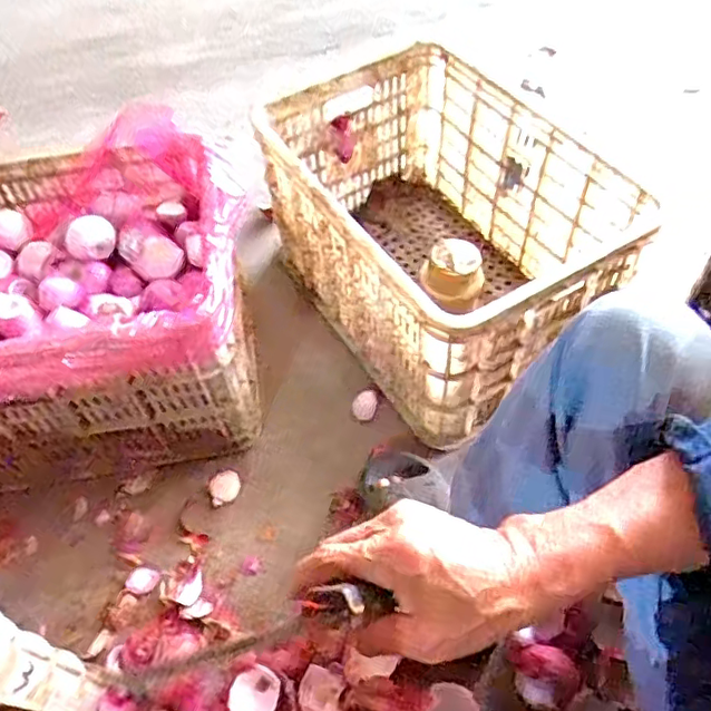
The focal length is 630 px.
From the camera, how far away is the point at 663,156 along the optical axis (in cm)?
72.3

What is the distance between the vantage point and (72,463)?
0.892 meters

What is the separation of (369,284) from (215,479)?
1.145 ft

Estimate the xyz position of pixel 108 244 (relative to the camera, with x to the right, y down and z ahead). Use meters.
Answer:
(-0.332, -0.149, 0.854)

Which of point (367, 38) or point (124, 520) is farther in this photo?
point (367, 38)

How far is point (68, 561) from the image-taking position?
0.865 meters

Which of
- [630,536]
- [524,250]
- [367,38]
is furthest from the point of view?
[367,38]

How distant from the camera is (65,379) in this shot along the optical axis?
74.3cm

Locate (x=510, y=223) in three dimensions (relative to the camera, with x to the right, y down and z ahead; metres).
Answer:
(0.262, -0.222, 1.068)

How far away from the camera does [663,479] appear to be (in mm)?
361

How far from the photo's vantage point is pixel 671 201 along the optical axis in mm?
807

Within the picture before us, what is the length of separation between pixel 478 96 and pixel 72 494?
85.5 centimetres

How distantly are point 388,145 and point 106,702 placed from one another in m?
0.942

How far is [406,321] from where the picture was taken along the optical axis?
0.790 meters

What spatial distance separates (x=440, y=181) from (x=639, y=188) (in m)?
0.452

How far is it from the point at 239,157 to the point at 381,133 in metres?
0.453

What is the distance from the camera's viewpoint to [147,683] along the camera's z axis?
0.734m

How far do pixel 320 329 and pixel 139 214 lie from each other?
0.346 m

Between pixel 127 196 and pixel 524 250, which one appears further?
pixel 524 250

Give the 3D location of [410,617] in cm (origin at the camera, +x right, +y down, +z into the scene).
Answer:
(2.9, 13.6, 33.0)

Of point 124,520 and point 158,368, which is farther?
point 124,520

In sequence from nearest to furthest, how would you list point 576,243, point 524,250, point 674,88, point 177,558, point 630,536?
1. point 630,536
2. point 674,88
3. point 177,558
4. point 576,243
5. point 524,250

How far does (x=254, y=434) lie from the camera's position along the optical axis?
939 mm
